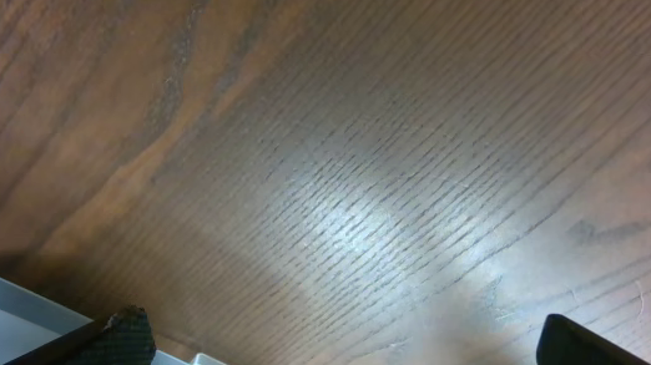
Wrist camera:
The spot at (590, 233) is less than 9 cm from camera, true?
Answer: No.
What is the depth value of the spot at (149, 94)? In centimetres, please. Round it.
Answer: 19 cm.
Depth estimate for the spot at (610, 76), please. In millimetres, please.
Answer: It's roughly 188 mm from the lens.
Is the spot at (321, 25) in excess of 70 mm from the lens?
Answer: Yes.
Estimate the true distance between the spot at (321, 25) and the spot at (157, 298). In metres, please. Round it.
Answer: I get 0.18 m.
